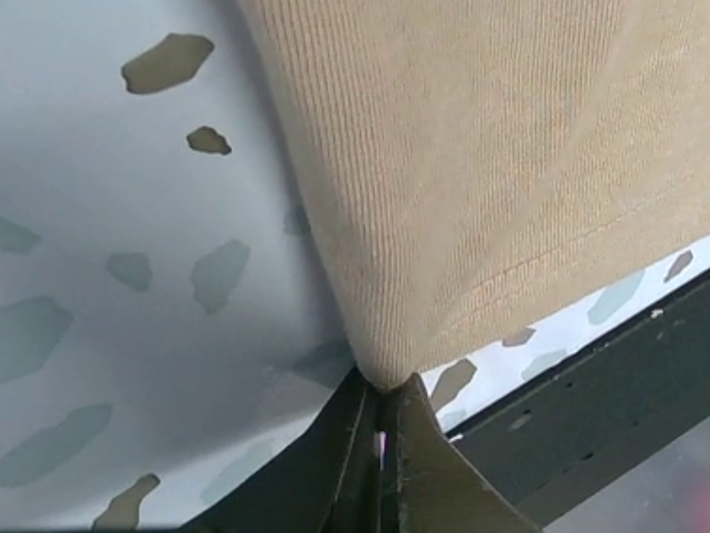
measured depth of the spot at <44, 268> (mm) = 95
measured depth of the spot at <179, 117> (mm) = 89
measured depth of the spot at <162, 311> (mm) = 110
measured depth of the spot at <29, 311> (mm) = 99
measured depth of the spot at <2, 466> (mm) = 117
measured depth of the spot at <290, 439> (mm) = 153
